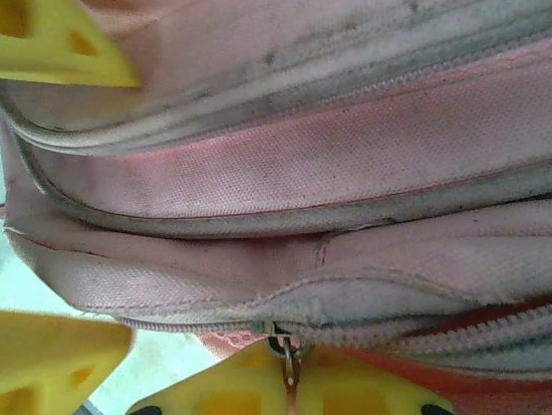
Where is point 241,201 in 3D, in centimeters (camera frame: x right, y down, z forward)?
(-0.8, -0.1, 9.5)

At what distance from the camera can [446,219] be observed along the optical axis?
8.0 cm

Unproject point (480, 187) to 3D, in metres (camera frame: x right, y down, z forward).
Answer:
(0.041, -0.004, 0.077)

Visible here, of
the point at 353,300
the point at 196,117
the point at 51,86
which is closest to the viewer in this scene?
the point at 353,300

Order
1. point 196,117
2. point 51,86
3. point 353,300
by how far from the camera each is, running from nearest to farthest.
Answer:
point 353,300 → point 196,117 → point 51,86

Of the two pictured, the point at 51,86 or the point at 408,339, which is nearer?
the point at 408,339

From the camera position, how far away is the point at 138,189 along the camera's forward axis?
109 mm

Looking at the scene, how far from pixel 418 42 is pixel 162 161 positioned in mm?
69

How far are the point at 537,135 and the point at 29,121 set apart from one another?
130 mm

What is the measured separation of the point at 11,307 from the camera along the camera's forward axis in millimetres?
269

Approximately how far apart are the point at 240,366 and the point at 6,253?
0.26 meters

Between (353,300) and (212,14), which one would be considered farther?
(212,14)

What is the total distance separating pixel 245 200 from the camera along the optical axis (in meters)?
0.10

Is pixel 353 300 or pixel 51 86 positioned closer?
pixel 353 300

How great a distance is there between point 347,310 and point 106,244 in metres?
0.07

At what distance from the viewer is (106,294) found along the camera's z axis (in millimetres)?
93

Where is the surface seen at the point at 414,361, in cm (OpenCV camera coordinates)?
(2.5, 2.8, 7.1)

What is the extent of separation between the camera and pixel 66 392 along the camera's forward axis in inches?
3.87

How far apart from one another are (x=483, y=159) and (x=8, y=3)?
0.10 m

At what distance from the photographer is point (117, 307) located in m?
0.09

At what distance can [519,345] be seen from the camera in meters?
0.07

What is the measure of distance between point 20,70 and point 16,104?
0.147 ft

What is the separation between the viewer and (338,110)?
0.09 m
